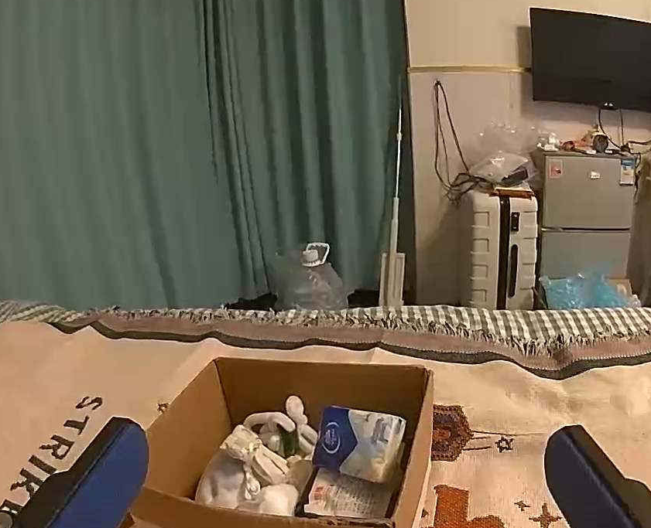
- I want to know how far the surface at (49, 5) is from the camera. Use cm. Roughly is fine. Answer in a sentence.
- The range from the camera to the surface at (49, 5) is 109 cm.
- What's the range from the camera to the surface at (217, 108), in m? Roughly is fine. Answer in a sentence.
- In camera coordinates, the surface at (217, 108) has a depth of 2.22 m.
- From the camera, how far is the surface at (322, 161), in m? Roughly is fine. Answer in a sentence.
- The z-distance from the camera to the surface at (322, 161) is 2.30 m.
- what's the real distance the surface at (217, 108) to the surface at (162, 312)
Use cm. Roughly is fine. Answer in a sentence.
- The surface at (217, 108) and the surface at (162, 312) are 169 cm apart.
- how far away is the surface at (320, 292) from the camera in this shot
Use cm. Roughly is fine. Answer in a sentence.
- The surface at (320, 292) sits 184 cm from the camera.
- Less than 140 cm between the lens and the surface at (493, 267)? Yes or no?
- no
